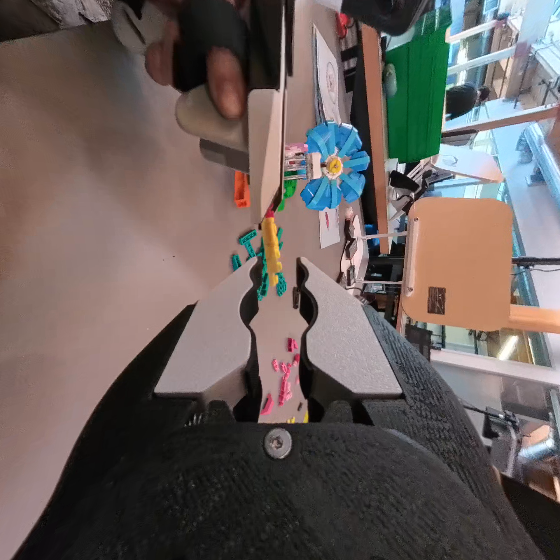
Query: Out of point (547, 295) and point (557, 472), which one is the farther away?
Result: Point (547, 295), I'd say.
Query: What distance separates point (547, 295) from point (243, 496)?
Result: 5.37 m
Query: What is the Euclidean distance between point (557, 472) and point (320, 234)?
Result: Just about 4.29 m.
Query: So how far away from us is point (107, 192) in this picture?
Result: Roughly 0.16 m from the viewpoint.
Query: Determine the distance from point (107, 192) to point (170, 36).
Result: Estimated: 0.10 m.
